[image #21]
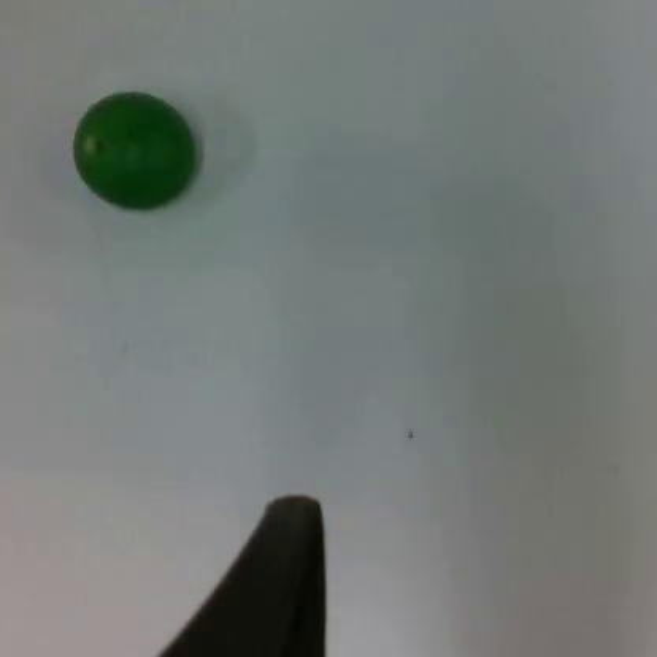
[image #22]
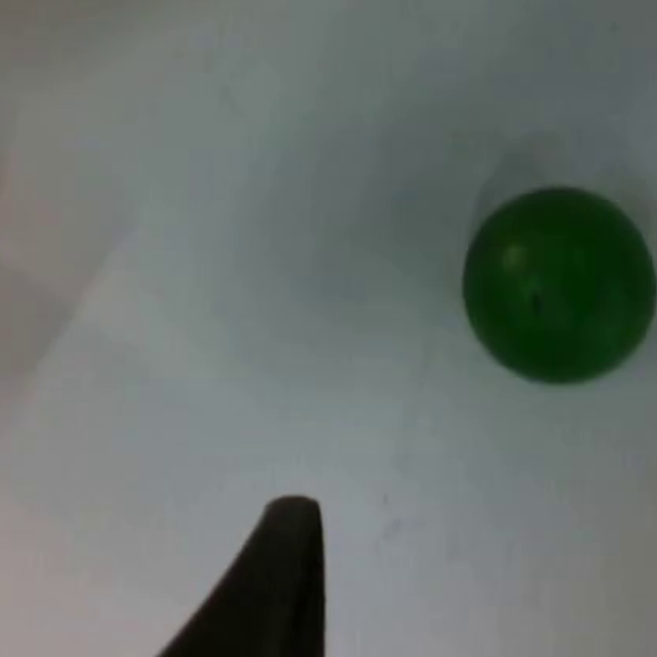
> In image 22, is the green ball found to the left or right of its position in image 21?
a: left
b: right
b
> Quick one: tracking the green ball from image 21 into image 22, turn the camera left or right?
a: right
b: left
a
